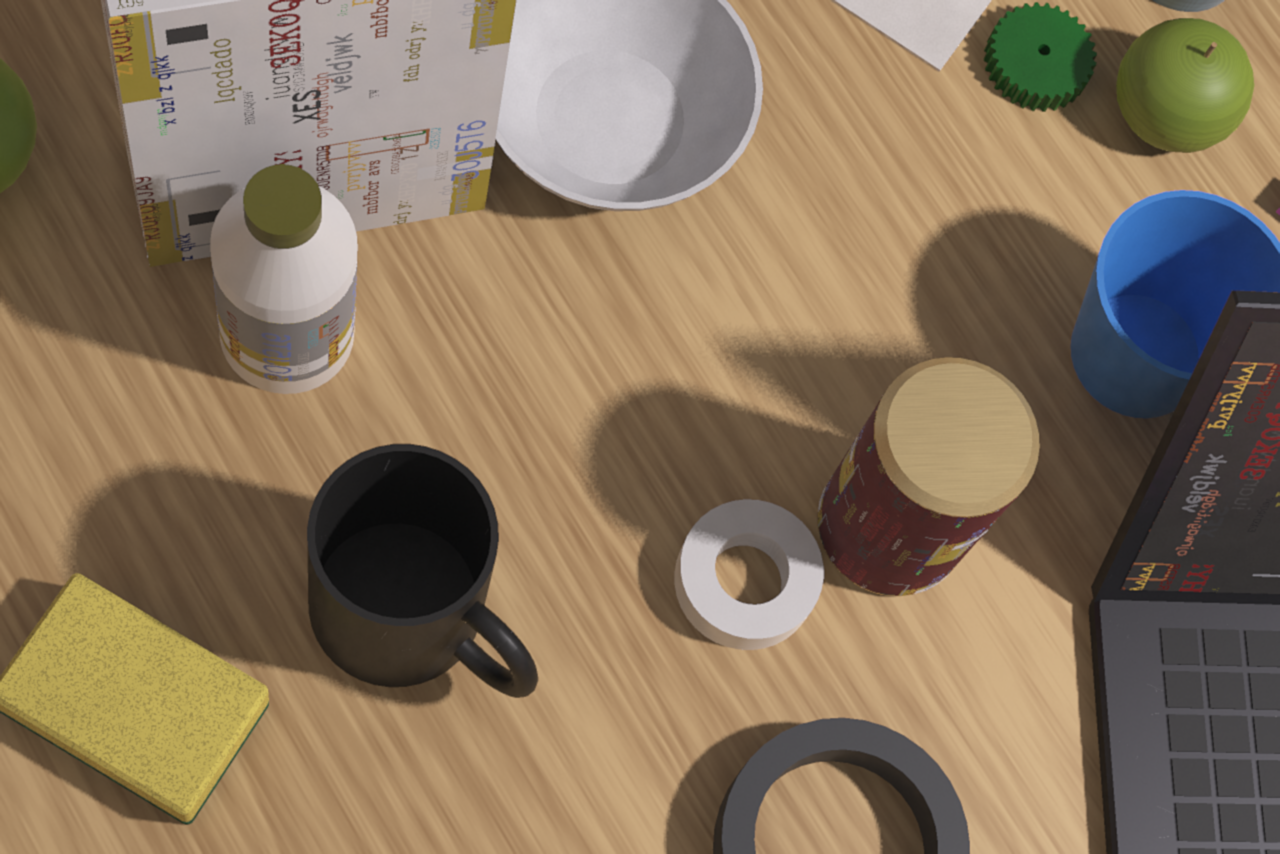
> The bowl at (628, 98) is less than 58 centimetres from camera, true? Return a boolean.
false
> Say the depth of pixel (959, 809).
Roughly 97.3 centimetres.
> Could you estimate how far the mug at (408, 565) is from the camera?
Around 100.0 centimetres.
